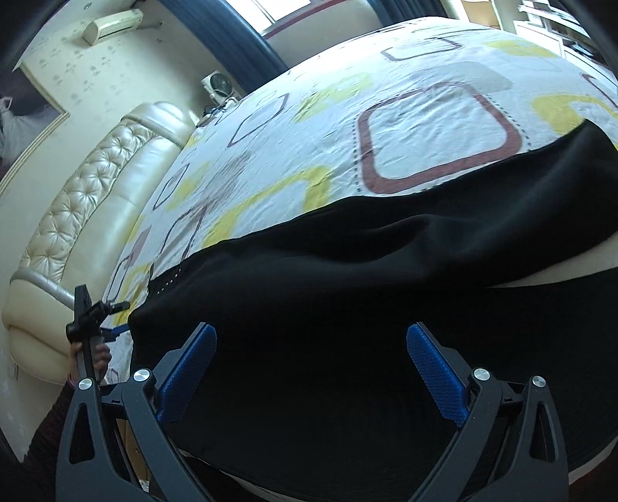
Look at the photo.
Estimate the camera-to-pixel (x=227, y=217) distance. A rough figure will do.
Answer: 399 millimeters
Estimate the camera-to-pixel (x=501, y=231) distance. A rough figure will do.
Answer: 121 millimeters
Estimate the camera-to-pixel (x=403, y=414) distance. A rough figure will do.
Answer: 130 millimeters
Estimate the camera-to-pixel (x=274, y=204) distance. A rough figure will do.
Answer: 339 millimeters
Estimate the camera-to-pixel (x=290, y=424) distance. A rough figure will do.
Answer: 164 millimeters
